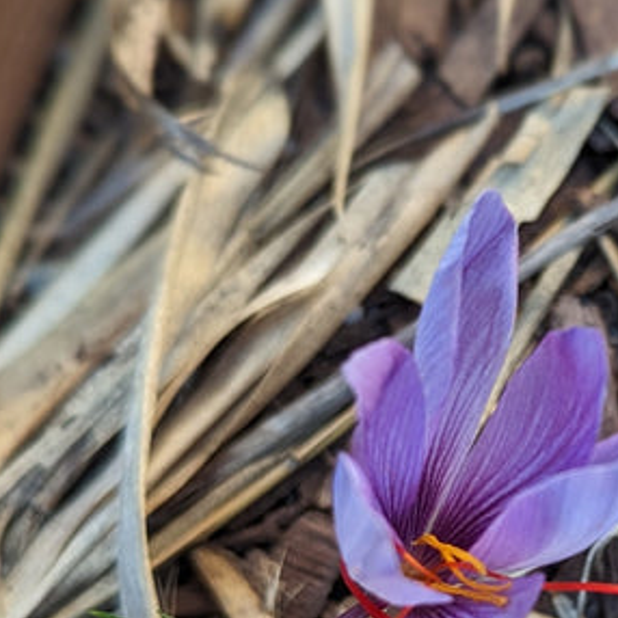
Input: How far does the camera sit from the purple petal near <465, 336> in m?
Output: 0.280
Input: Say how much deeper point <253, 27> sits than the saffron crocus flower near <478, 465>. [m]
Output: 0.123
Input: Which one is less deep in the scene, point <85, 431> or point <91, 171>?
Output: point <85, 431>
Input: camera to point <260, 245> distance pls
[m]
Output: 0.364
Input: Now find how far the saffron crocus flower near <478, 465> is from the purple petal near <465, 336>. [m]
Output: 0.018
